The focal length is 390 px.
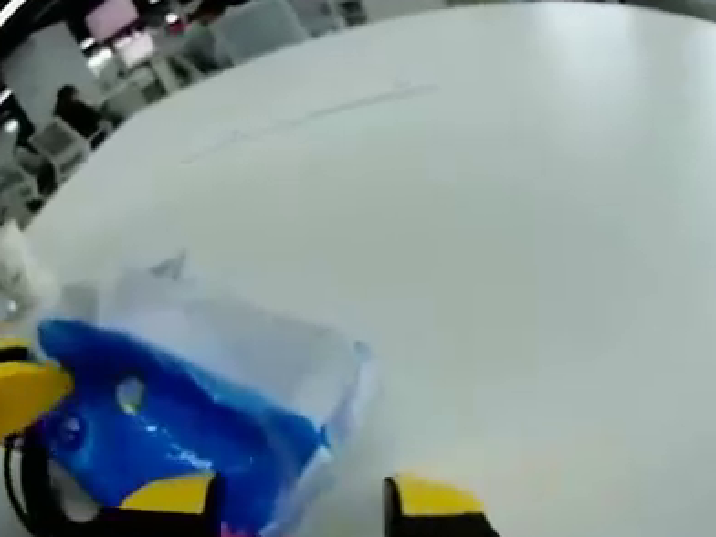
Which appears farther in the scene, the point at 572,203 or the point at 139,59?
the point at 139,59

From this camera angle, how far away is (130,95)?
2828 mm

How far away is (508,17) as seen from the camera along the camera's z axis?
61.8cm

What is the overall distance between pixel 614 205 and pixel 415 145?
156mm

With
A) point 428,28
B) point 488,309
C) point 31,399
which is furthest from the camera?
point 428,28

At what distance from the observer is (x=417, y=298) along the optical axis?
0.602 ft

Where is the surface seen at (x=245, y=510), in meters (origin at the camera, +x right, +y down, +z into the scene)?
(-0.034, 0.079, 0.104)

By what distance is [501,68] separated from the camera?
1.269 feet

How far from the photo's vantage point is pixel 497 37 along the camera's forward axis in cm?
50.0

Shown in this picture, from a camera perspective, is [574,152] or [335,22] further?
[335,22]

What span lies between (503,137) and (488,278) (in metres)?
0.146

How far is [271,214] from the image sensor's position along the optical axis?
27.3cm

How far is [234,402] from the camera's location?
11.4 centimetres

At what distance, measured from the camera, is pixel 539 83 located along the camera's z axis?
1.115 ft

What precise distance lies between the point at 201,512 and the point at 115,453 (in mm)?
76

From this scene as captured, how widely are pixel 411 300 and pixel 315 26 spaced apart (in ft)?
9.595

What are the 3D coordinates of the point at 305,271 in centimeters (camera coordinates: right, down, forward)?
(-2.9, 0.1, 21.8)

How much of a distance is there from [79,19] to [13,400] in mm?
5576

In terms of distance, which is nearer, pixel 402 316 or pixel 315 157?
pixel 402 316

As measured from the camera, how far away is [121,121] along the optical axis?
282.5cm

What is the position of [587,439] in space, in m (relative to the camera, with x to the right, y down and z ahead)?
(0.088, 0.059, 0.115)

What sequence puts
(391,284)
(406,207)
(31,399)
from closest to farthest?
1. (31,399)
2. (391,284)
3. (406,207)

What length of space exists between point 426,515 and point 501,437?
6.0 cm
